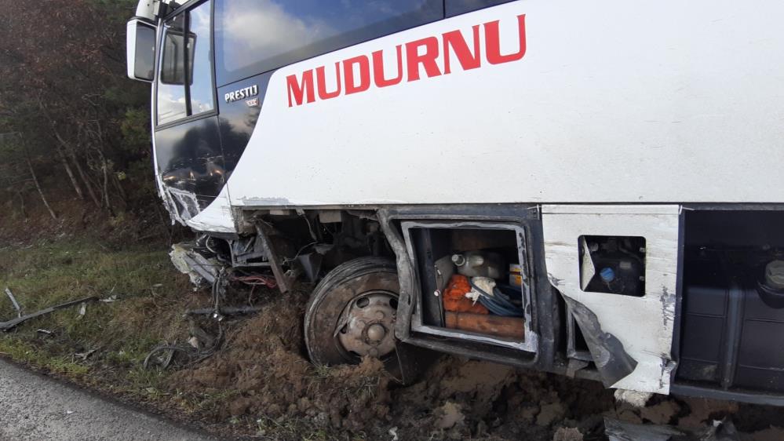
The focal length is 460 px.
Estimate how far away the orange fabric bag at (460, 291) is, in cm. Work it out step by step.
Edge pixels: (443, 309), (486, 309)
True span ≈ 23.7 cm
Apparent span = 486 - 443 = 43 px
Depth = focal length · true span / apparent span = 460 · 23.7 / 43 = 253.5 cm
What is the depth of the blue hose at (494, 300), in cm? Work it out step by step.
Edge pixels: (466, 295), (523, 312)
True span ≈ 31.5 cm
Apparent span = √((523 - 466)² + (312 - 295)²) = 59 px
Depth = focal length · true span / apparent span = 460 · 31.5 / 59 = 245.6 cm
